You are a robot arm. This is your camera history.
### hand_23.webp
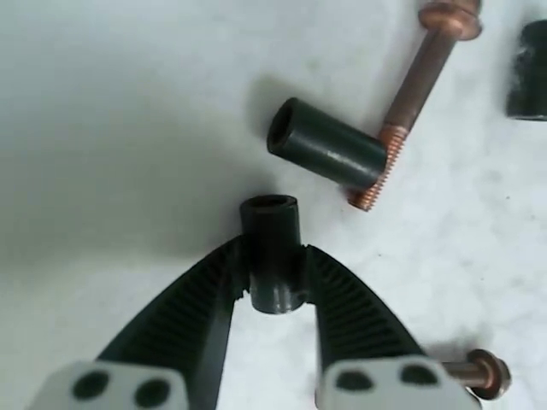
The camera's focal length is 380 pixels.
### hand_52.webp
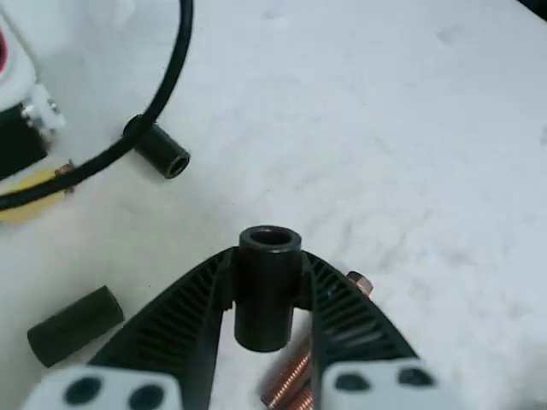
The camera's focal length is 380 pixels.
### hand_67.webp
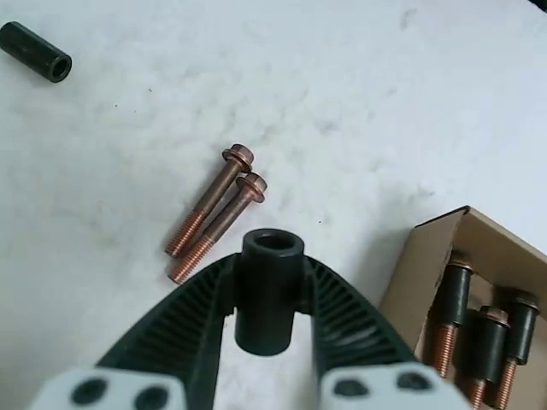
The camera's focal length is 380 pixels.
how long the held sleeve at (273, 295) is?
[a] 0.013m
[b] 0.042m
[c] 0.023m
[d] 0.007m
b
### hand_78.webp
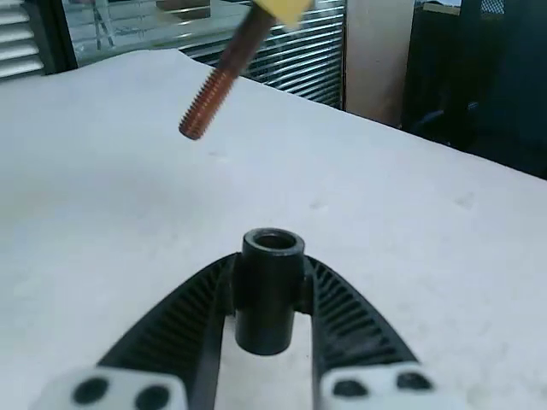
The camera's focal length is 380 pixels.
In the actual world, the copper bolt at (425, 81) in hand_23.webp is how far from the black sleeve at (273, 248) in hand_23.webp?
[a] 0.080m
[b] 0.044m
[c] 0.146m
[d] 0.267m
a
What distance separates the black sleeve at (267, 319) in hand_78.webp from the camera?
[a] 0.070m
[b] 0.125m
b
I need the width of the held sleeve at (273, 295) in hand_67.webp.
0.022m
